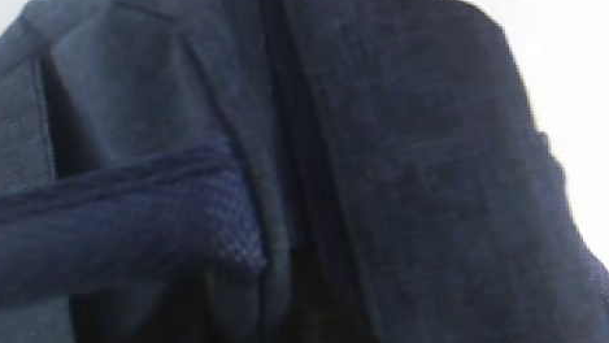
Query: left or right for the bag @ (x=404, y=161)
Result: Right
